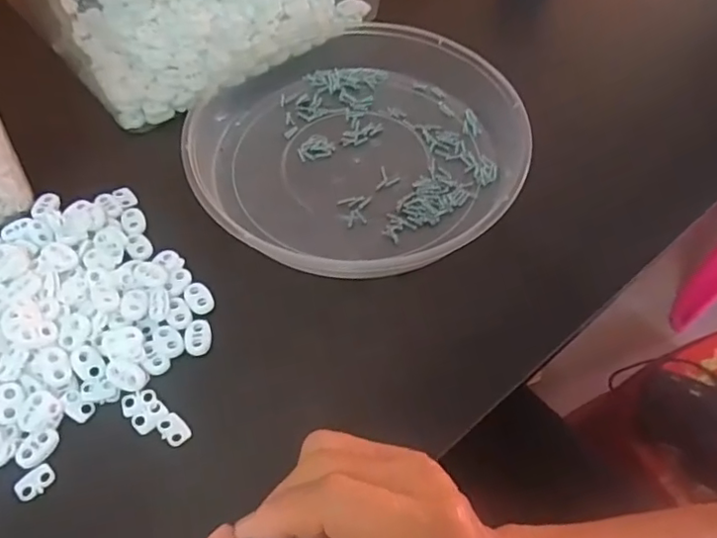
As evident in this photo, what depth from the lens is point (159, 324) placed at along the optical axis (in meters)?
0.349

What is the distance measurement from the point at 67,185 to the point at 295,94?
0.609ft

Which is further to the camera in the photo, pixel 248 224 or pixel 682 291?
pixel 682 291

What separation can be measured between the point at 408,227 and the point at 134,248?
18.2cm

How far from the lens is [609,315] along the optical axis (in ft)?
3.935

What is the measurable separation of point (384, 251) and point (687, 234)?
103.4 centimetres

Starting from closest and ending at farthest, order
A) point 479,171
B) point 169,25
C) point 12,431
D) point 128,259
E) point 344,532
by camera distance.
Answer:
1. point 344,532
2. point 12,431
3. point 128,259
4. point 479,171
5. point 169,25

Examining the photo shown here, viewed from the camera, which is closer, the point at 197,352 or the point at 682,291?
the point at 197,352

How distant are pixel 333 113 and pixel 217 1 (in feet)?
0.541

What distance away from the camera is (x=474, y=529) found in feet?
0.686

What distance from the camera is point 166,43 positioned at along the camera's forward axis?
471 mm

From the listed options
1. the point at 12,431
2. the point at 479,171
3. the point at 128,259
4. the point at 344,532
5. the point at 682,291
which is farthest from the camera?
the point at 682,291

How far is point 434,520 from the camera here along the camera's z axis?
0.660 feet

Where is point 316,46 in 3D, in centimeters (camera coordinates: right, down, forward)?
(-3.6, -19.5, 50.7)

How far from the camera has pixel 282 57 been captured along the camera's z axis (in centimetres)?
49.2

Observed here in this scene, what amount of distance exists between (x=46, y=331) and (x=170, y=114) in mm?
200

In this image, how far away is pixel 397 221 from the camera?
1.303 ft

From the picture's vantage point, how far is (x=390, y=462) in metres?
0.232

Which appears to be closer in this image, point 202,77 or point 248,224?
point 248,224

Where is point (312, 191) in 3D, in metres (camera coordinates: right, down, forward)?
(-0.034, -0.056, 0.418)

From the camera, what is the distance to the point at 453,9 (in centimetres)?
60.6

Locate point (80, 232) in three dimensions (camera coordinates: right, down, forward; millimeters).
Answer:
(-182, -24, 378)

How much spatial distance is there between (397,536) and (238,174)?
29.1 centimetres
